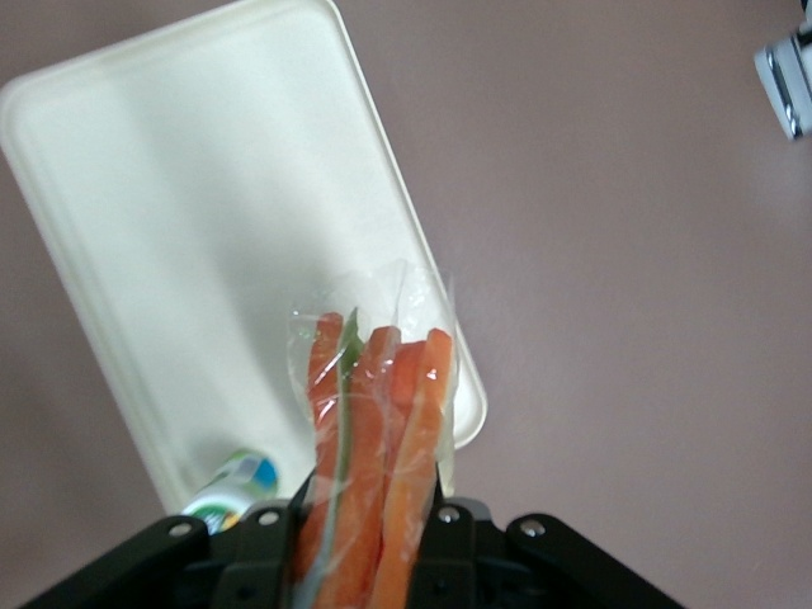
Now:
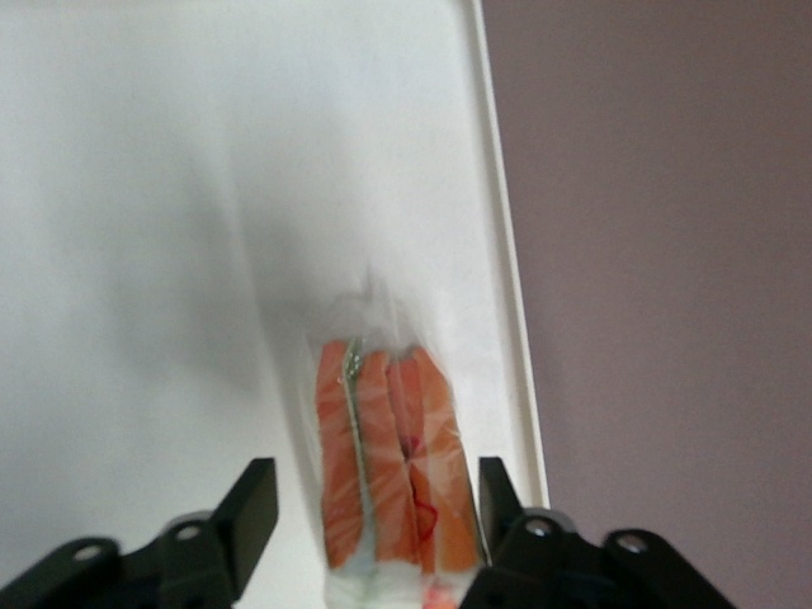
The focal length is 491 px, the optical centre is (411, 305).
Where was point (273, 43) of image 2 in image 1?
[229, 67]
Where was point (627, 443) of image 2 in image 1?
[493, 257]
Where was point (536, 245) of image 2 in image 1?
[410, 150]
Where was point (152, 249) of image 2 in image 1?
[192, 201]
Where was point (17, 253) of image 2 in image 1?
[121, 219]
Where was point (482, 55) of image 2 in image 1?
[352, 43]
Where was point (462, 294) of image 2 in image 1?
[372, 189]
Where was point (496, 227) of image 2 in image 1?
[383, 145]
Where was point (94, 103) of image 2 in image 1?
[140, 126]
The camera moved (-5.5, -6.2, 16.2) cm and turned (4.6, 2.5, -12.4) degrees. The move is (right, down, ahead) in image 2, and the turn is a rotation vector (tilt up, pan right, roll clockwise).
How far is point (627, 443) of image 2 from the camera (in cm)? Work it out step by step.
Match in image 1: (493, 257)
Lens distortion: small
With the camera's turn undone = (493, 257) rotated by (-4.6, -2.5, 12.4) degrees = (475, 313)
Disparity in x = 475 - 627 = -152 px
Pixels from centre = 475 - 411 = 64 px
Depth = (focal length * move right - pixels from centre * move ahead) / disparity = (491 * (-5.5) - 64 * 16.2) / (-152) = (-2700.5 - 1036.8) / (-152) = -3737.3 / (-152) = 24.6 cm
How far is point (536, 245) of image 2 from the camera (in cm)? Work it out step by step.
Match in image 1: (410, 150)
Lens distortion: small
With the camera's turn undone = (410, 150) rotated by (-4.6, -2.5, 12.4) degrees = (417, 193)
Disparity in x = 417 - 536 = -119 px
Pixels from centre = 417 - 411 = 6 px
Depth = (focal length * move right - pixels from centre * move ahead) / disparity = (491 * (-5.5) - 6 * 16.2) / (-119) = (-2700.5 - 97.2) / (-119) = -2797.7 / (-119) = 23.5 cm
